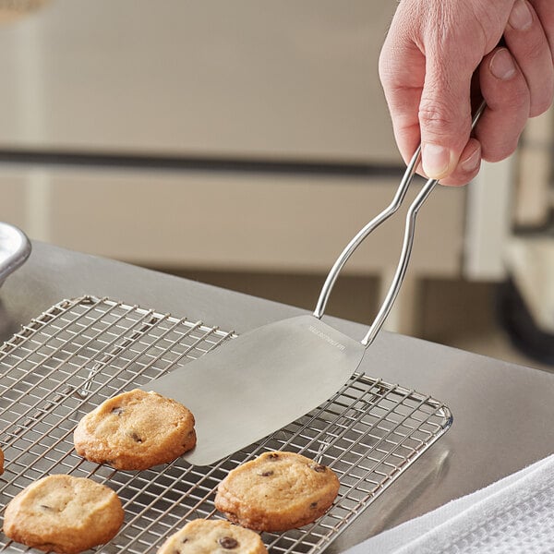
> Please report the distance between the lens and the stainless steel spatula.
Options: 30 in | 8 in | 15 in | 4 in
30 in
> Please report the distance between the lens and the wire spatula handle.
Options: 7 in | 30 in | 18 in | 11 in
30 in
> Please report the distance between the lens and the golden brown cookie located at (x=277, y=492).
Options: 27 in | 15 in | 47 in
27 in
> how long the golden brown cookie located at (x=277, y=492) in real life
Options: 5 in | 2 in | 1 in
2 in
